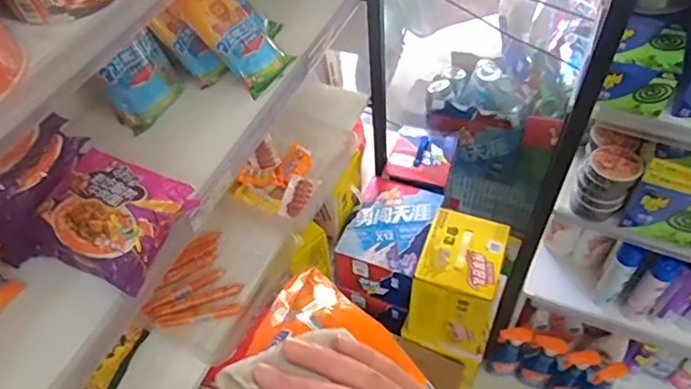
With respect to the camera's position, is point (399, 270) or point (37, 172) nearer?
point (37, 172)

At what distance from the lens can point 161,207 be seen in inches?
27.44

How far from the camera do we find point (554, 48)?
1.521 m

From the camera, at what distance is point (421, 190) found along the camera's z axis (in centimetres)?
145.5

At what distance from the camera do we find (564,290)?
1.351m

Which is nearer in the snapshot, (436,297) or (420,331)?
(436,297)

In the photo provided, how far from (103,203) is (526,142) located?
3.978 feet

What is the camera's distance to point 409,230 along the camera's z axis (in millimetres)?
1381

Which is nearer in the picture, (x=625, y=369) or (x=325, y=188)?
(x=325, y=188)

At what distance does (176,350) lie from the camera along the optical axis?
90.9 cm

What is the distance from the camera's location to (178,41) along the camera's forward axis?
0.879 meters

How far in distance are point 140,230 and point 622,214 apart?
866mm

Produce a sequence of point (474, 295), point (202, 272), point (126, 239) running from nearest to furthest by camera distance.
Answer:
point (126, 239)
point (202, 272)
point (474, 295)

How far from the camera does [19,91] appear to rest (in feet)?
1.598

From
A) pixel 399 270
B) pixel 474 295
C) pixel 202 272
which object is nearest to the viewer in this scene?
pixel 202 272

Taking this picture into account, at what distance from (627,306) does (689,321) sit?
0.125m

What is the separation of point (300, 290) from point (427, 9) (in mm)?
2043

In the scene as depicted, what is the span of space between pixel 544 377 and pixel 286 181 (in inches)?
38.53

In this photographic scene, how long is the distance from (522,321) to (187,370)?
37.33 inches

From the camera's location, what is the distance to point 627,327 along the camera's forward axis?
1.276 m

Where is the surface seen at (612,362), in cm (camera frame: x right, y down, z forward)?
(68.1, 42.9, 139.6)

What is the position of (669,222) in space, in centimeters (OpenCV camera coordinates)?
(60.1, 5.2, 101.3)

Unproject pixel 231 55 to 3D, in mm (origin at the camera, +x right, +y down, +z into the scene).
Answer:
(-186, -227, 889)
